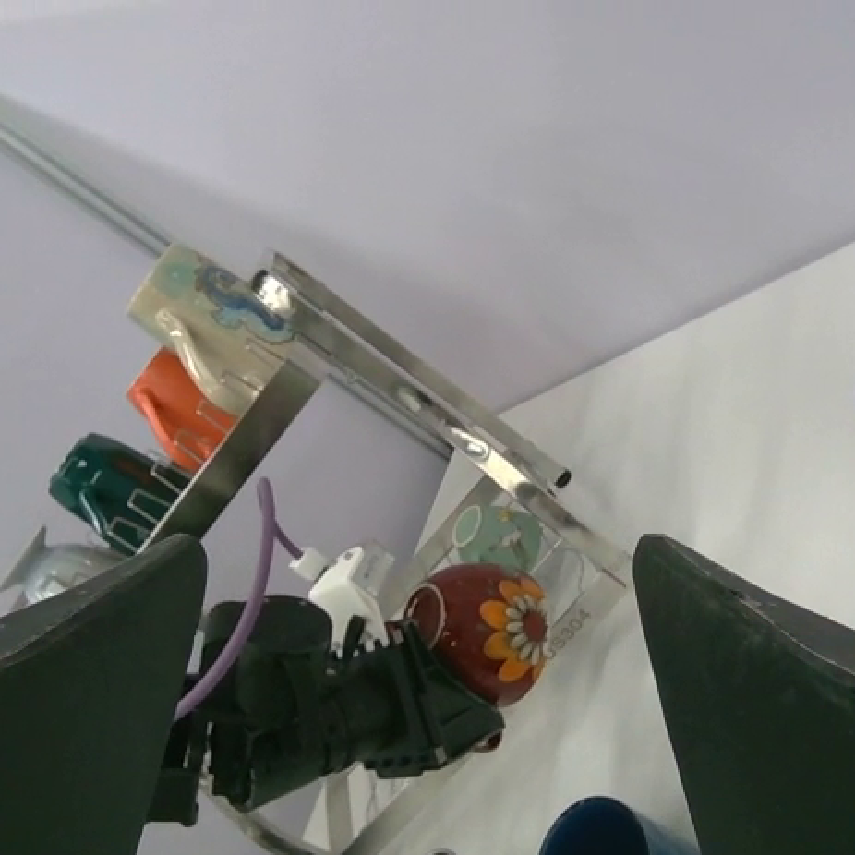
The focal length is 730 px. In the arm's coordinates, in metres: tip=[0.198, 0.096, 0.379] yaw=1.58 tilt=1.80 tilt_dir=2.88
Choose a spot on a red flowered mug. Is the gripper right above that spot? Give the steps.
Red flowered mug: pixel (479, 614)
Going straight down, the gripper lands: right of the picture
Offset right in the picture ≈ -0.178 m
Offset up in the picture ≈ 0.273 m
Picture right, in the arm's axes = (cos(yaw), sin(yaw)) = (cos(1.58), sin(1.58)) = (-0.009, 1.000)
Picture up, in the arm's axes = (-sin(yaw), cos(yaw)) = (-1.000, -0.009)
Move = offset right × picture right + offset up × picture up = -0.178 × (-0.009, 1.000) + 0.273 × (-1.000, -0.009) = (-0.271, -0.180) m
Target = tip + move = (0.198, 0.096) + (-0.271, -0.180) = (-0.073, -0.084) m
Length of the move = √((-0.271)² + (-0.180)²) = 0.325 m
Lined up (within 0.02 m)? 0.325 ≥ 0.02, so no
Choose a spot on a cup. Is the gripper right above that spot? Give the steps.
Cup: pixel (602, 844)
Going straight down, the gripper lands: right of the picture
Offset right in the picture ≈ -0.192 m
Offset up in the picture ≈ 0.150 m
Picture right, in the arm's axes = (cos(yaw), sin(yaw)) = (cos(1.58), sin(1.58)) = (-0.009, 1.000)
Picture up, in the arm's axes = (-sin(yaw), cos(yaw)) = (-1.000, -0.009)
Move = offset right × picture right + offset up × picture up = -0.192 × (-0.009, 1.000) + 0.150 × (-1.000, -0.009) = (-0.148, -0.193) m
Target = tip + move = (0.198, 0.096) + (-0.148, -0.193) = (0.050, -0.097) m
Length of the move = √((-0.148)² + (-0.193)²) = 0.243 m
Lined up (within 0.02 m)? 0.243 ≥ 0.02, so no
